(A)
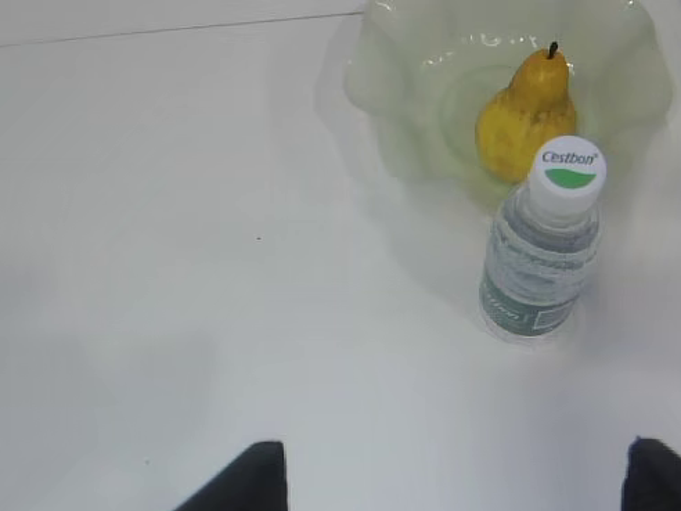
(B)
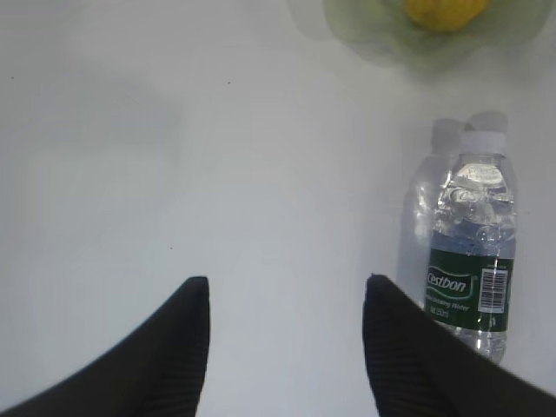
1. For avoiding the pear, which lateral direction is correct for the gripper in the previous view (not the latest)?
Left.
